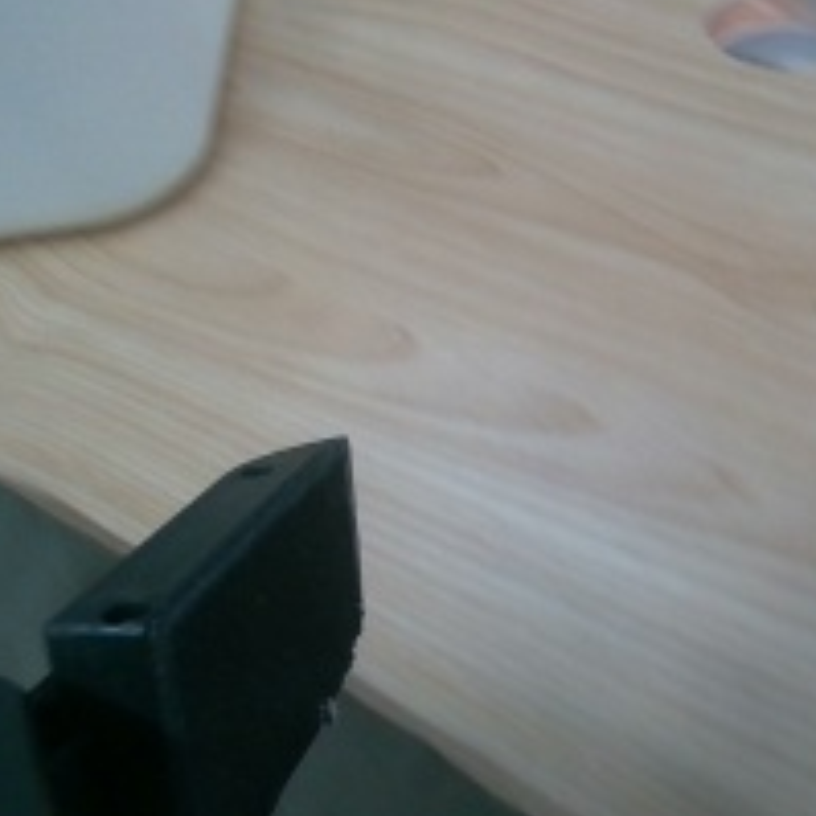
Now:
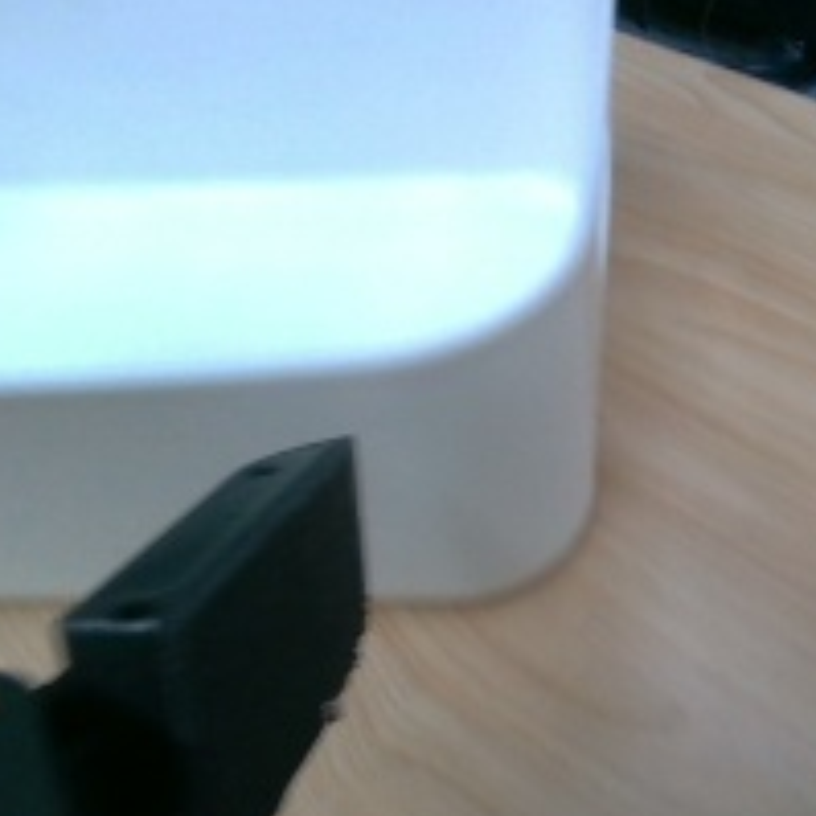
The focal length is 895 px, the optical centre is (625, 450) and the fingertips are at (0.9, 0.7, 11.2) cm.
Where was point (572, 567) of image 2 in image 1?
[197, 193]
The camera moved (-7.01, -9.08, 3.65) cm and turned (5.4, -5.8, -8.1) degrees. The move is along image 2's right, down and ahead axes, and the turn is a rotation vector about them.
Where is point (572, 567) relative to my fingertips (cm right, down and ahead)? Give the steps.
Same point in image 1: (197, 193)
Lens distortion: small
Corrected for the turn = (197, 193) rotated by (-5.4, 5.8, 8.1) degrees = (344, 243)
Parallax in y = 243 - 567 = -324 px
Pixels from centre = 243 - 450 = -207 px
Depth = (focal length * move down - pixels from centre * move ahead) / parallax = (895 * (-9.08) - (-207) * 3.65) / (-324) = (-8126.6 - (-755.55)) / (-324) = -7371.05 / (-324) = 22.8 cm
Right of the camera = (x - centre x) * depth / focal length = (572 - 625) * 22.8 / 895 = -1.4 cm
Down from the camera = (y - centre y) * depth / focal length = (567 - 450) * 22.8 / 895 = 3.0 cm
Offset = (right, down, depth) - fingertips = (-1.4, 3.0, 22.8) - (0.9, 0.7, 11.2) = (-2.3, 2.3, 11.6) cm
Between the fingers? no
